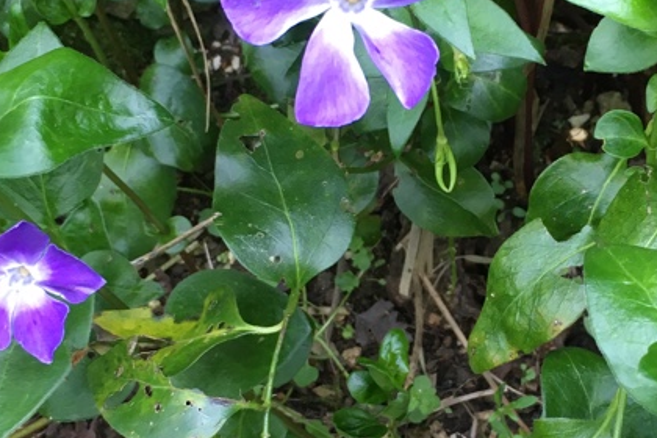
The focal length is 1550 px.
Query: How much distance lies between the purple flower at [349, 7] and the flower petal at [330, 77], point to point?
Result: 0.014 m.
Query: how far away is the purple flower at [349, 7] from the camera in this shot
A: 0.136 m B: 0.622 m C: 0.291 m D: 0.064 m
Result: C
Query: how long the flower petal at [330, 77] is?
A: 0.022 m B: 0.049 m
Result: A
